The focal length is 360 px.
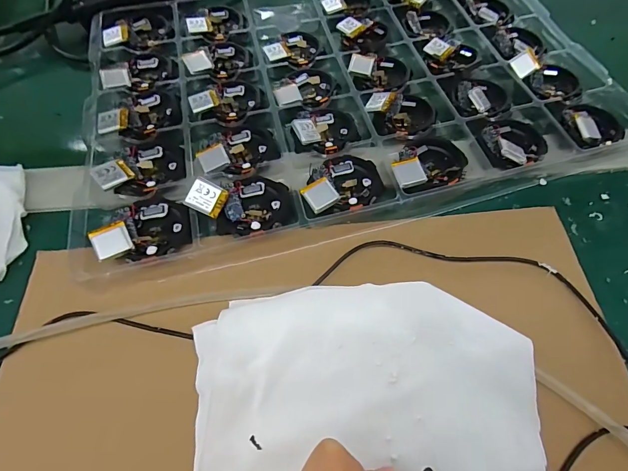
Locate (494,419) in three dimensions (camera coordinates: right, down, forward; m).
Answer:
(0.098, 0.099, 0.182)

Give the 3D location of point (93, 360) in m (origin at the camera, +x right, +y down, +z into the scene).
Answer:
(-0.152, 0.088, 0.272)

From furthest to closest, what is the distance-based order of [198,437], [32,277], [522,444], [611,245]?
[32,277], [611,245], [198,437], [522,444]

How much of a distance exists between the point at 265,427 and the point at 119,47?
0.364 metres

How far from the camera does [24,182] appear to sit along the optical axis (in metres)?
0.296

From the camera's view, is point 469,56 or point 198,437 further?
point 469,56

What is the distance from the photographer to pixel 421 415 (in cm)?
19.2

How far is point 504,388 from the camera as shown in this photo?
18.9 centimetres

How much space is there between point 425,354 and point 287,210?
0.137m

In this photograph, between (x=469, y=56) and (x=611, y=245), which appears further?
(x=469, y=56)

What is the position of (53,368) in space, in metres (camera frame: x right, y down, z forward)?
(-0.164, 0.085, 0.252)

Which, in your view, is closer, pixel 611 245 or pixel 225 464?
pixel 225 464

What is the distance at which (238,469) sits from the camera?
0.191 metres

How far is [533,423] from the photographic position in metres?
0.181

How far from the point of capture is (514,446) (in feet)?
0.574

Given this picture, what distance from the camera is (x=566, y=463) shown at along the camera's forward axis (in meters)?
0.175

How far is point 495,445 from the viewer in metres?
0.177

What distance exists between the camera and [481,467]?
174 millimetres

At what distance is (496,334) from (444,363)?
0.037 meters

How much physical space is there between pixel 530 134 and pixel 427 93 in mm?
97

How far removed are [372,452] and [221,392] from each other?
88 millimetres

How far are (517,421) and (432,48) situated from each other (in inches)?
12.41

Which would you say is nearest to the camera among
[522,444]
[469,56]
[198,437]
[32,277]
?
[522,444]
